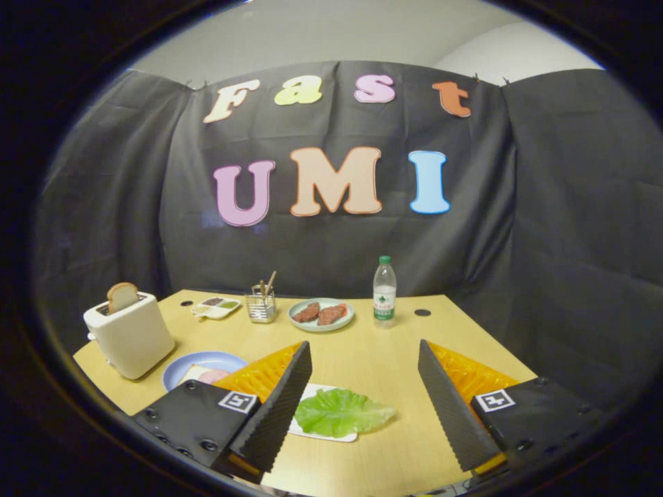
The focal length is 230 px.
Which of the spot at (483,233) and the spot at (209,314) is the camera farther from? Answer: The spot at (483,233)
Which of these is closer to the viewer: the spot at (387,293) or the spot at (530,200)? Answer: The spot at (387,293)
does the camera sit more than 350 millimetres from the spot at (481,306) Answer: Yes
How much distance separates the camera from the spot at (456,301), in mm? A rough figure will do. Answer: 886 millimetres
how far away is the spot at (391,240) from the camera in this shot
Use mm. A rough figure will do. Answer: 917 millimetres
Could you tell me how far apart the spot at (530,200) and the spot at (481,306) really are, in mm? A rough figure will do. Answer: 624 millimetres
